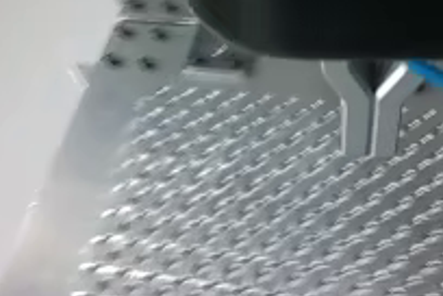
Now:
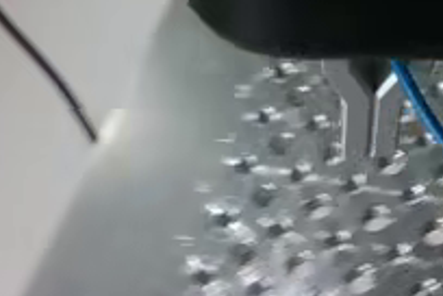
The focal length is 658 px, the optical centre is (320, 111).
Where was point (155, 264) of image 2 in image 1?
out of view
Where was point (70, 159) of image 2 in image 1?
out of view
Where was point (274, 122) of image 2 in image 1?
out of view
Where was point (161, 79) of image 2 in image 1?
out of view
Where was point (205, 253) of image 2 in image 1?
out of view
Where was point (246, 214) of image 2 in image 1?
out of view
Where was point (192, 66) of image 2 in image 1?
out of view
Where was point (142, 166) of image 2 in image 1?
out of view
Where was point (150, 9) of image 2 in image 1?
out of view
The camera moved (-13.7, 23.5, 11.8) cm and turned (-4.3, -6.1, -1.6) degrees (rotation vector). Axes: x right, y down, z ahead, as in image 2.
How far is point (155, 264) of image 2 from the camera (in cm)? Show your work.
In image 1: out of view, so can't triangulate
Depth ≈ 22.1 cm
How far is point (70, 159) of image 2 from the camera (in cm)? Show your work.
In image 1: out of view, so can't triangulate
Depth ≈ 26.6 cm
